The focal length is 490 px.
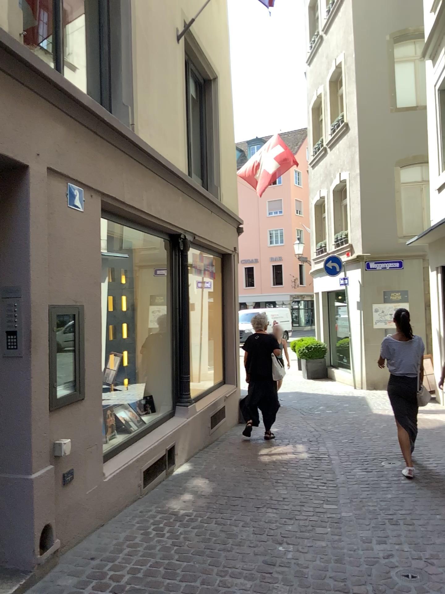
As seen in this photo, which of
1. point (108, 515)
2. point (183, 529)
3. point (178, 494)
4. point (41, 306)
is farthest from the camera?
point (178, 494)

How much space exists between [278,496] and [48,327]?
8.13 feet

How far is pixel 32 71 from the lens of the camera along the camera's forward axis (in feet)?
9.18

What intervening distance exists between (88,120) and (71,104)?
220mm

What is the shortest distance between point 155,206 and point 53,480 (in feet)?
8.33

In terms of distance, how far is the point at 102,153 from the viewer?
3.67 metres

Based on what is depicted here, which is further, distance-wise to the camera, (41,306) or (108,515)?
(108,515)

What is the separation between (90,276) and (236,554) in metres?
2.11

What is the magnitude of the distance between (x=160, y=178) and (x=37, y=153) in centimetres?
190

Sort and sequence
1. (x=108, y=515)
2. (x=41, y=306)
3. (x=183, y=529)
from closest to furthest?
(x=41, y=306), (x=183, y=529), (x=108, y=515)

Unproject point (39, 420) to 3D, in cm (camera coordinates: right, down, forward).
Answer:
(-107, 73, 287)

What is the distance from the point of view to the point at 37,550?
278 cm

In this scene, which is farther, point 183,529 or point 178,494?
point 178,494

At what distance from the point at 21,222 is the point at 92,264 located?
82 cm

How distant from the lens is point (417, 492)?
4.25 meters

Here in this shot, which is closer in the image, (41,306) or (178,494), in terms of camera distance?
(41,306)

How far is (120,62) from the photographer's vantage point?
4289mm

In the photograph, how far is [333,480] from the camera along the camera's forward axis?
4.64m

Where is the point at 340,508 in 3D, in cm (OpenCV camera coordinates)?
(94, 170, 393)

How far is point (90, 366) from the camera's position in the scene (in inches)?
138

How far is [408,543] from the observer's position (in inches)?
128

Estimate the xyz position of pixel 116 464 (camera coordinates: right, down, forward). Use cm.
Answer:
(-84, 131, 384)

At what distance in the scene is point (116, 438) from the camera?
14.4 feet
